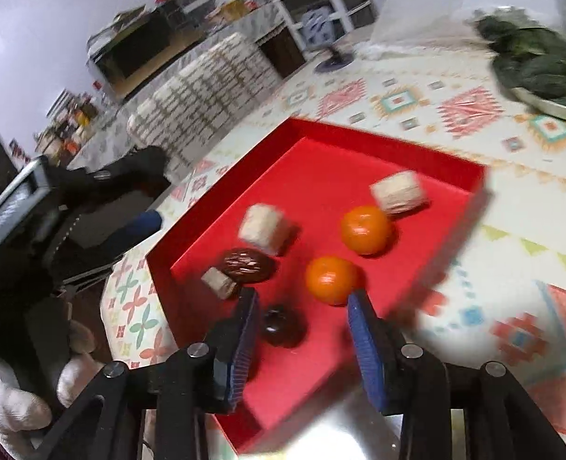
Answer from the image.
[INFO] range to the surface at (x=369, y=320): 0.093 m
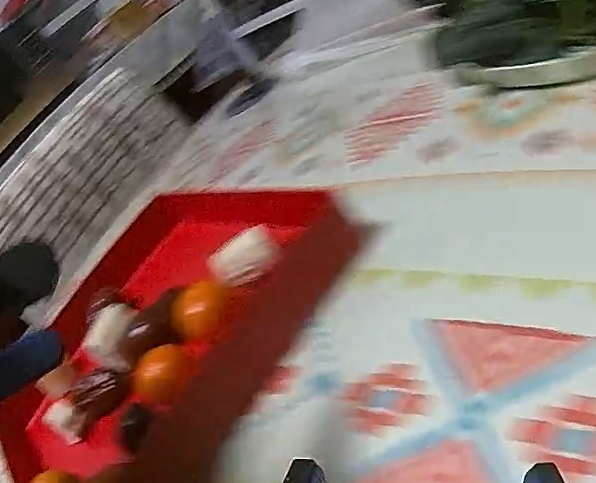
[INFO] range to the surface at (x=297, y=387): 0.242 m
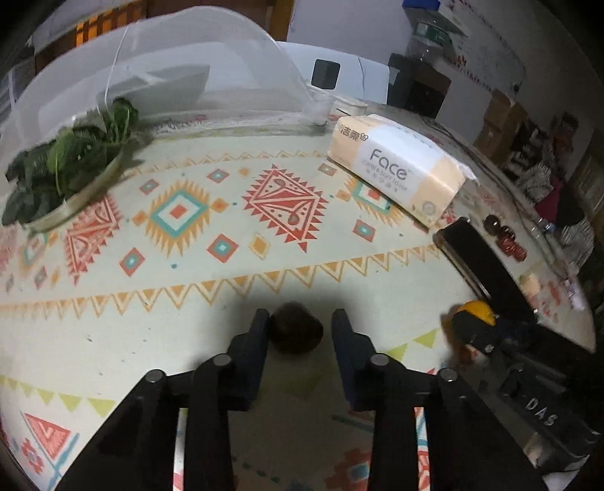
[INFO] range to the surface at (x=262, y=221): 0.178 m
